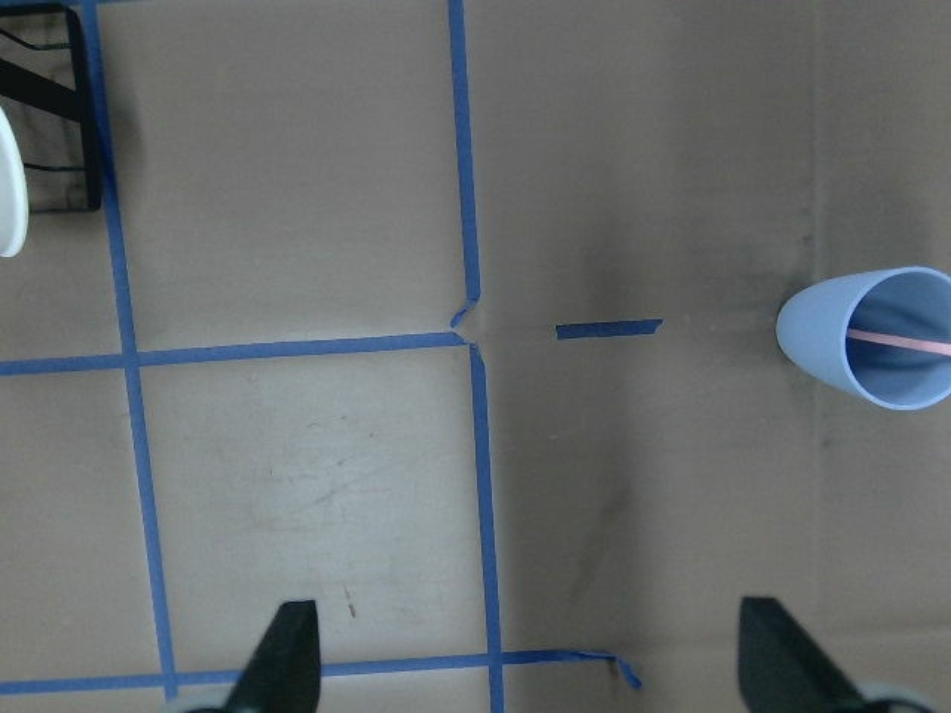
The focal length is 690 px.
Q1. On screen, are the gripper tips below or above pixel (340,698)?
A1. above

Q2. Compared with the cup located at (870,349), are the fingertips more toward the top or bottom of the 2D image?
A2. bottom

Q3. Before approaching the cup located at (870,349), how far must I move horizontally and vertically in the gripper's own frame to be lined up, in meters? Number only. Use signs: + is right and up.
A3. (0.248, 0.032)

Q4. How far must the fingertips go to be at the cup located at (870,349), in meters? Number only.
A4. 0.392

